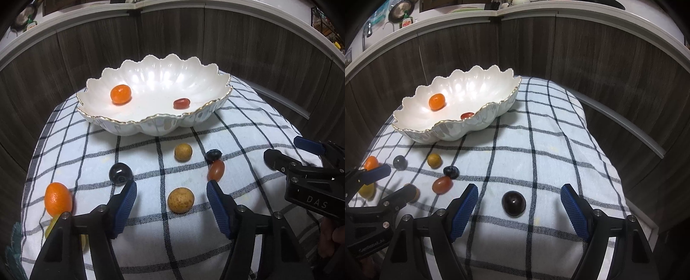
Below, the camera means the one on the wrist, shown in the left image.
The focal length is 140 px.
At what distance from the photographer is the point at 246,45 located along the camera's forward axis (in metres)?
0.39

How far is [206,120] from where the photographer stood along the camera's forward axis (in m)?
0.23

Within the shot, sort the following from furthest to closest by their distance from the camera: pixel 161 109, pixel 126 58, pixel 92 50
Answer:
pixel 126 58, pixel 92 50, pixel 161 109

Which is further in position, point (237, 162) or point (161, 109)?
point (161, 109)

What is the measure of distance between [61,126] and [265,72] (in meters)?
0.72

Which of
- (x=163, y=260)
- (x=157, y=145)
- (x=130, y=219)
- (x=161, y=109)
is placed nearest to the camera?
(x=163, y=260)

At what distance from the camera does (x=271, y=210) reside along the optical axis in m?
0.11

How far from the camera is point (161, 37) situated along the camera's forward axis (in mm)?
539

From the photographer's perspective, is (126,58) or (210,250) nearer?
(210,250)

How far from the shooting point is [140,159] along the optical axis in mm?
175

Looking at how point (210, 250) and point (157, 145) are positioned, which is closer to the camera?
point (210, 250)

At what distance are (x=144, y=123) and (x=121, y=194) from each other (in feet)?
0.24

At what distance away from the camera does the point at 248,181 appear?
14.6cm

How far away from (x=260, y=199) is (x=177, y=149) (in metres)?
0.12

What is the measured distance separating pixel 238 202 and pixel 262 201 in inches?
1.36

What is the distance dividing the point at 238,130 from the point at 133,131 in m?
0.17

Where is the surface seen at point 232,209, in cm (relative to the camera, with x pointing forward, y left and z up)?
(7.1, -3.8, -4.3)

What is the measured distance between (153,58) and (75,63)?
0.37 meters

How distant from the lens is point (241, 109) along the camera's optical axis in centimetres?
25.1

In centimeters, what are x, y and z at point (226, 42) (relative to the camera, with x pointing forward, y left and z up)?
(42.1, -22.6, 41.2)

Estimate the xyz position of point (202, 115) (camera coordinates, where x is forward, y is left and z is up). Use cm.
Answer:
(16.1, -3.7, 3.0)

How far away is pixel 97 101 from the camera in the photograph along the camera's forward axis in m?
0.23

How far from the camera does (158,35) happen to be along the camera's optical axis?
539 mm
